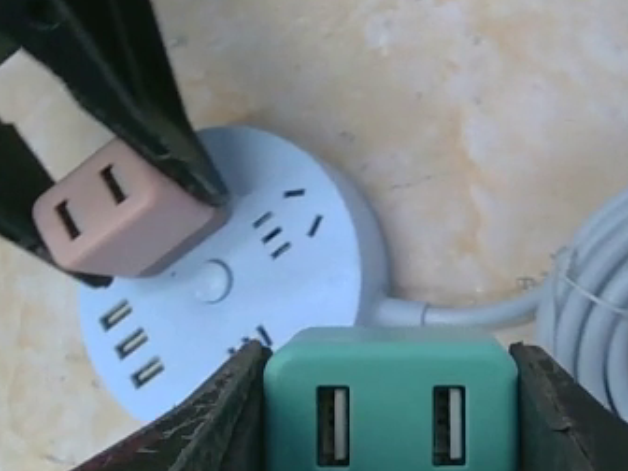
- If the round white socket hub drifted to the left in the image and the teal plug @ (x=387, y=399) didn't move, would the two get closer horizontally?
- No
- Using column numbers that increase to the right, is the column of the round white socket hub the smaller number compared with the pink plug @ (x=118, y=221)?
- No
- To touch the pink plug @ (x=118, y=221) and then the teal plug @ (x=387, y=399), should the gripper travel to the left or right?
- Right
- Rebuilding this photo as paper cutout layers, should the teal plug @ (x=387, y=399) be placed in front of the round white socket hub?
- Yes
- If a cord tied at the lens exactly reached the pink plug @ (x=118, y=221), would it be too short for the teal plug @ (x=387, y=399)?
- No
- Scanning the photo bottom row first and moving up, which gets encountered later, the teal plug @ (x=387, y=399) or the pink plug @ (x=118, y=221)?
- The pink plug
